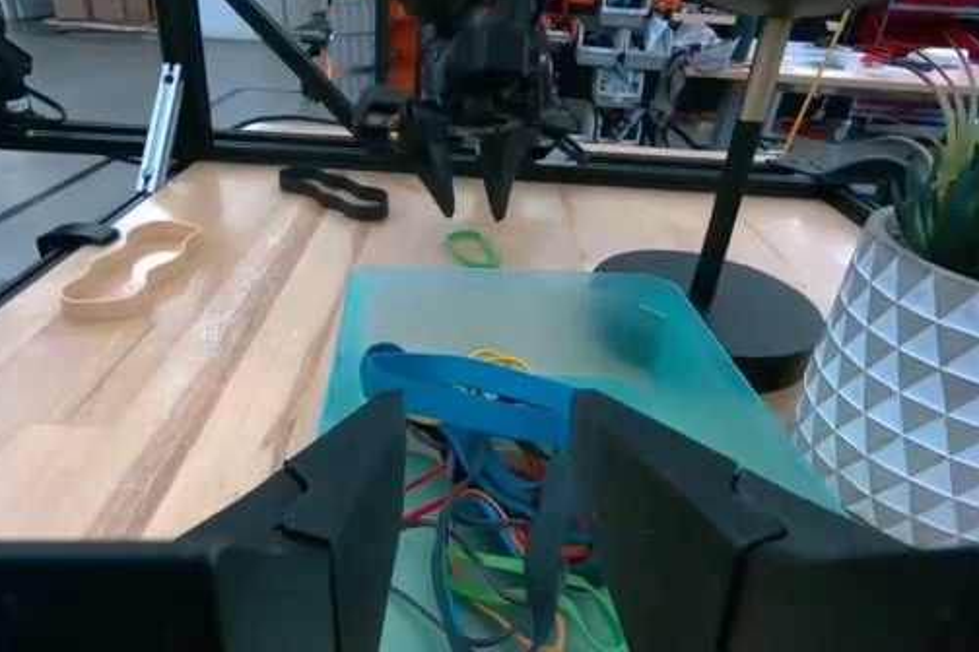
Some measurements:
Relative to the fingertips, is the plant pot near (919, 410) or the lamp stem near (774, 32) nearer?
[1] the lamp stem [2] the plant pot
-> [2]
